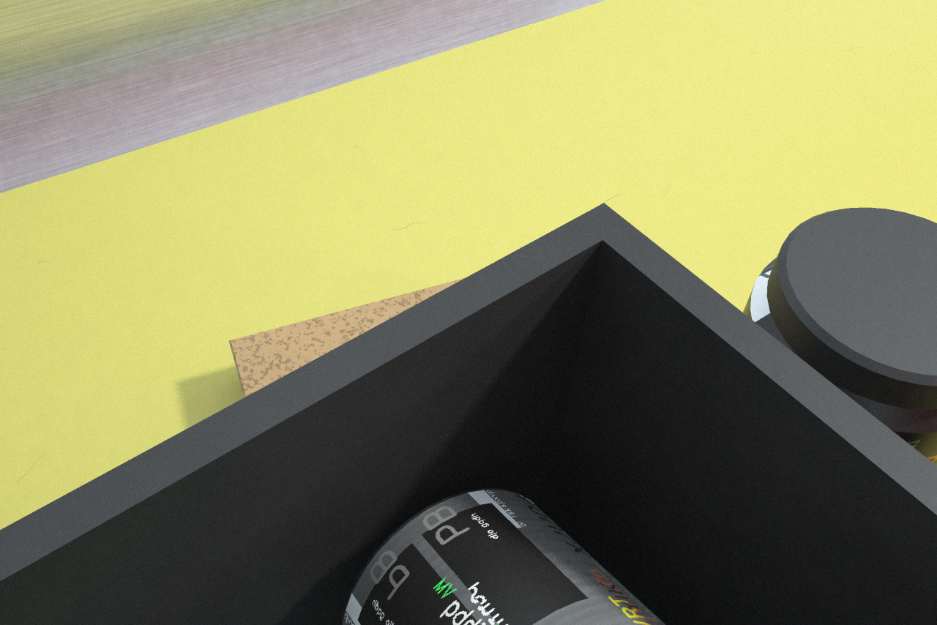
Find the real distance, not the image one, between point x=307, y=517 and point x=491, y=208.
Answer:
0.287 metres
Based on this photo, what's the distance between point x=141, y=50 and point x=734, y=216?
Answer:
0.358 metres
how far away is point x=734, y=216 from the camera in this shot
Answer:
0.464 metres
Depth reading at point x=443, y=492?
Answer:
0.239 metres
